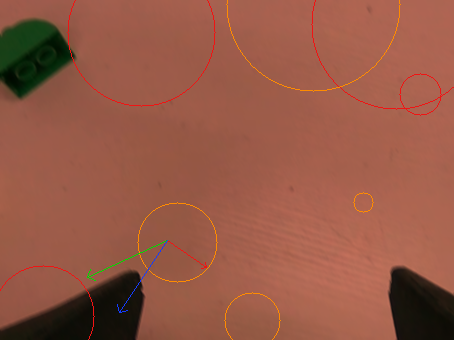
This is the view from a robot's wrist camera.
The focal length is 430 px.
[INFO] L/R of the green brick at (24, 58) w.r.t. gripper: left
